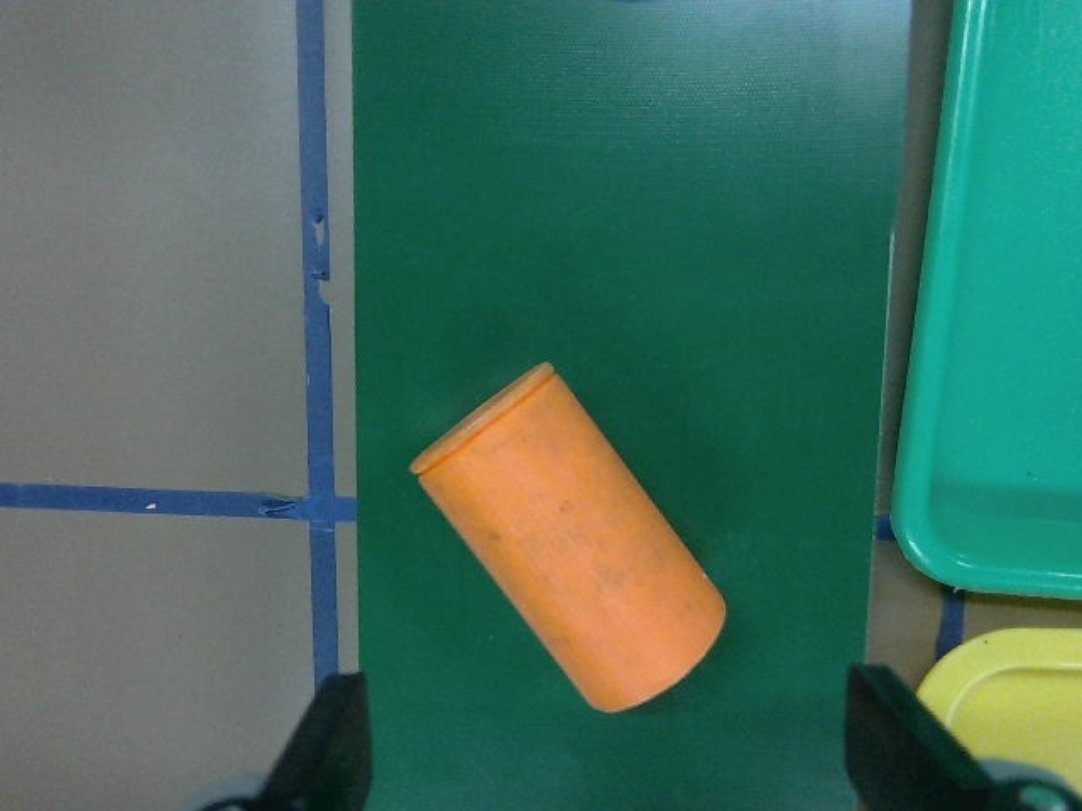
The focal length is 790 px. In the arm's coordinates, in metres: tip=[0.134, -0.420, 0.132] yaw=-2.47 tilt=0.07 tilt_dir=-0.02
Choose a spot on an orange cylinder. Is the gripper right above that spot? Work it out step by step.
Orange cylinder: at (575, 541)
Spot straight below the gripper: (599, 633)
Offset right in the image ≈ -0.006 m
Offset up in the image ≈ 0.024 m
Image right, in the arm's axes = (cos(yaw), sin(yaw)) = (cos(-2.47), sin(-2.47)) = (-0.783, -0.622)
Image up, in the arm's axes = (-sin(yaw), cos(yaw)) = (0.622, -0.783)
Move = offset right × image right + offset up × image up = -0.006 × (-0.783, -0.622) + 0.024 × (0.622, -0.783) = (0.020, -0.015) m
Target = tip + move = (0.134, -0.420) + (0.020, -0.015) = (0.154, -0.435) m
Length of the move = √(0.020² + (-0.015)²) = 0.025 m
Lined up (within 0.02 m)? 0.025 ≥ 0.02, so no
